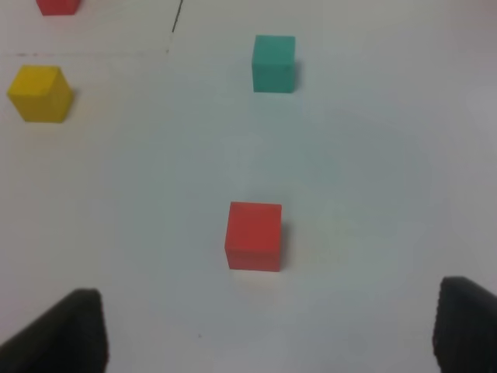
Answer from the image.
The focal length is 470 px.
Query: In a Ken Burns effect going from the yellow cube at (38, 93) to the teal cube at (274, 64), does the view drift right or left?
Result: right
Query: In the camera view, does sliding the yellow cube at (38, 93) away from the teal cube at (274, 64) mean moving it right or left?
Result: left
